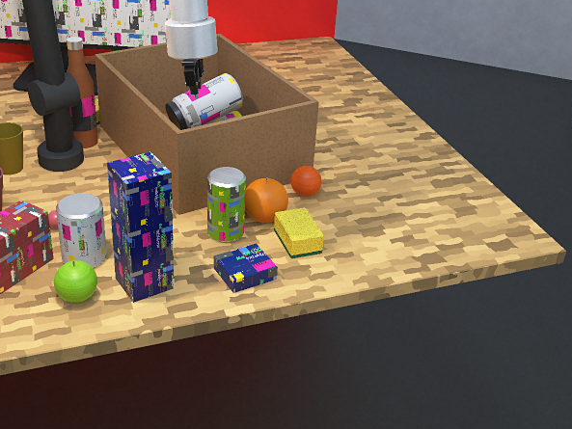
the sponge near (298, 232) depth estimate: 4 feet
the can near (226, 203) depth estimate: 4 feet
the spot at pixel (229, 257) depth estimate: 4 feet
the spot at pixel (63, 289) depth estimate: 4 feet
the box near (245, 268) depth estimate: 4 feet
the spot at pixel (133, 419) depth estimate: 7 feet
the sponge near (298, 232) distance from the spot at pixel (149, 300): 1 foot
